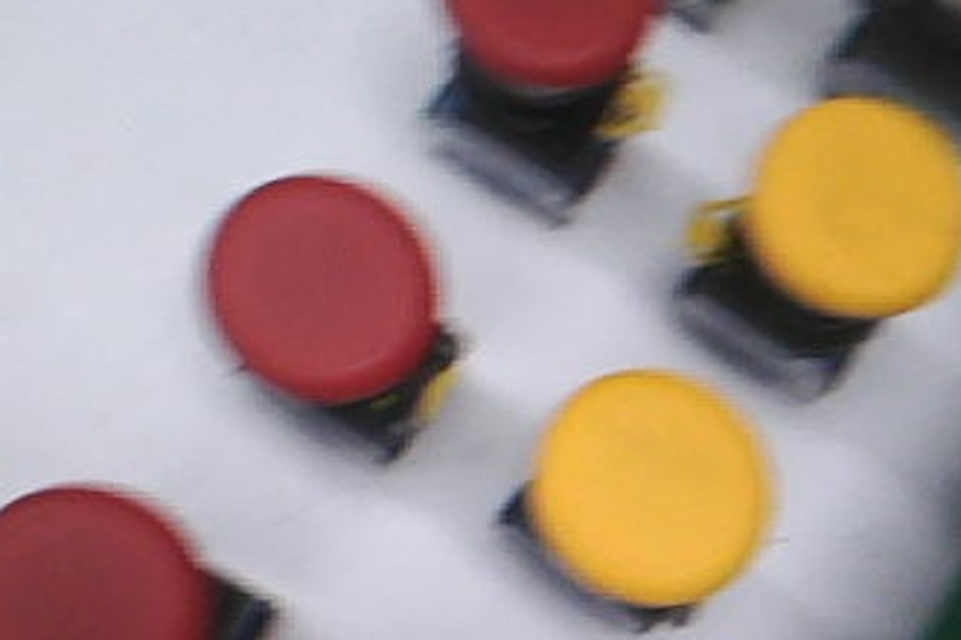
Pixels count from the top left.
### Could a parallel gripper set to 2 cm close around the yellow button at [650, 487]? True or false?
false

